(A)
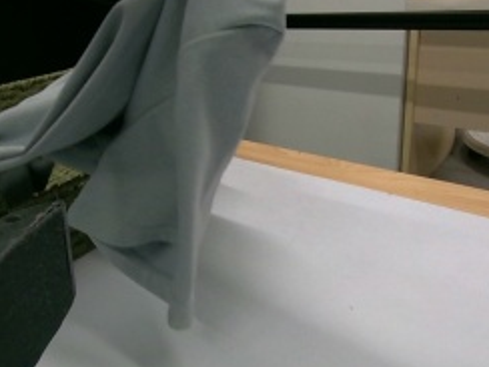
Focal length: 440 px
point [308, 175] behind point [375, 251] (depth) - 14.4 cm
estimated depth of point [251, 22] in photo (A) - 19.2 cm
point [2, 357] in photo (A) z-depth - 6.7 cm
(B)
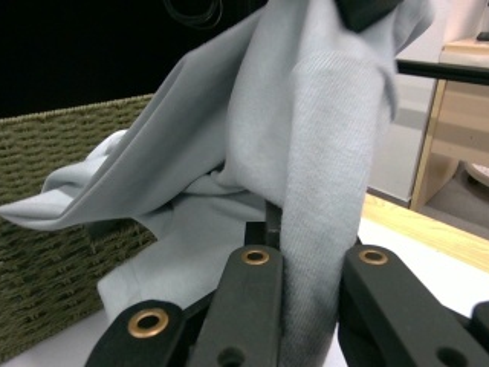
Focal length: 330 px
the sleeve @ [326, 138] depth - 7.6 cm
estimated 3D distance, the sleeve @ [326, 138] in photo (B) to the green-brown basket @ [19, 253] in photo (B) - 25.8 cm
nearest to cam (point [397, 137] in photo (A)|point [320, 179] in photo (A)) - point [320, 179] in photo (A)
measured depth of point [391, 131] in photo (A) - 146.9 cm
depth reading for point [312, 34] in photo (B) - 8.1 cm
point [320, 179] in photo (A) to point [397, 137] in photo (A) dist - 107.4 cm
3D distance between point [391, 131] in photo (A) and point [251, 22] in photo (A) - 137.3 cm
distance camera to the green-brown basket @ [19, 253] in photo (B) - 25.0 cm
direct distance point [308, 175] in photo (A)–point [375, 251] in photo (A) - 16.3 cm
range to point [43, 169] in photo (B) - 46.5 cm
